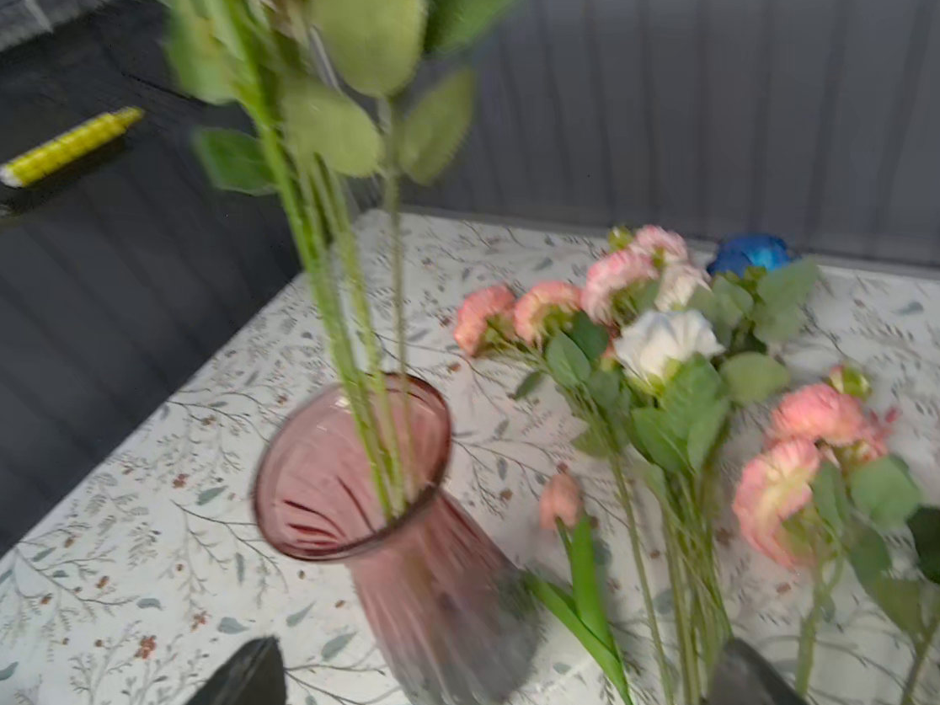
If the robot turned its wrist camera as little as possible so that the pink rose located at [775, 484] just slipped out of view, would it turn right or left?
left

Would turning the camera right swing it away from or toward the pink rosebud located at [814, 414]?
toward

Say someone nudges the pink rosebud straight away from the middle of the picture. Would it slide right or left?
right

